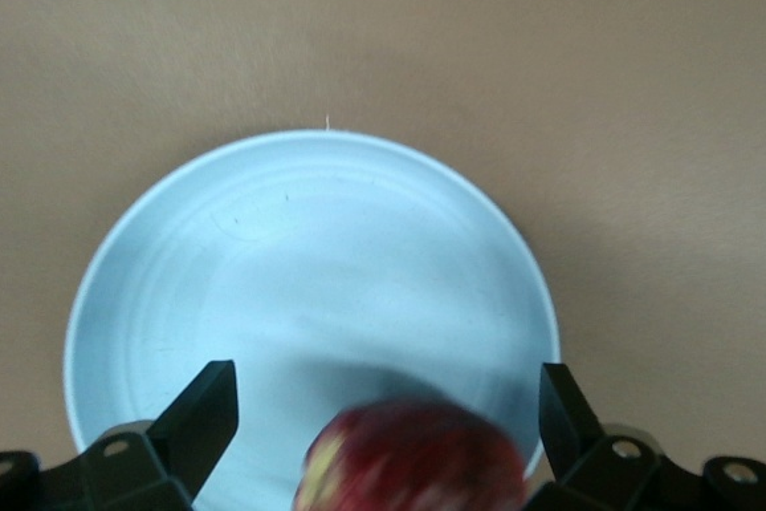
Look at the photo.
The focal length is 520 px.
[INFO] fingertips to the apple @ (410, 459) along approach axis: 13 mm.
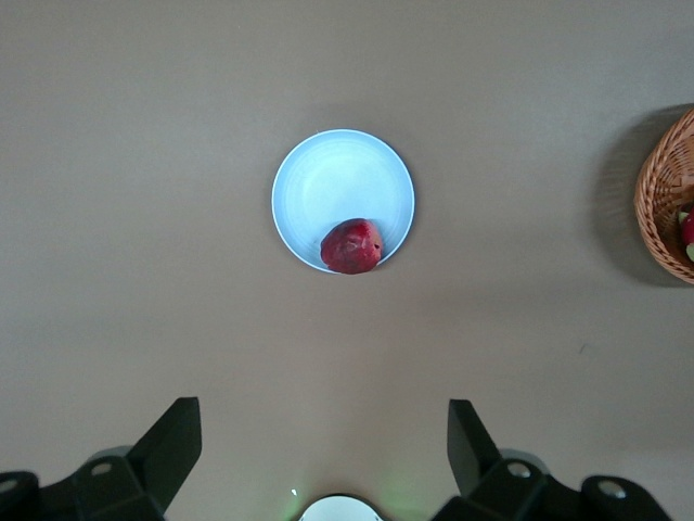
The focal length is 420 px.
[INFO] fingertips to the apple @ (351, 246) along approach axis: 397 mm.
